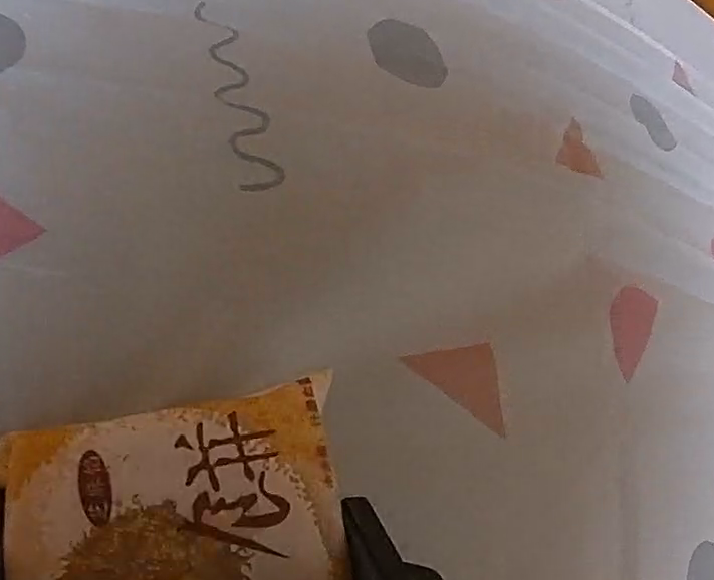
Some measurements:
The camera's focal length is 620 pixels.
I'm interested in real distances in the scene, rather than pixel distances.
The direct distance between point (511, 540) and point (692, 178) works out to 8 inches.
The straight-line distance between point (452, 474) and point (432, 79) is 5 inches.
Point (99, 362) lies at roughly 5 inches from the camera.
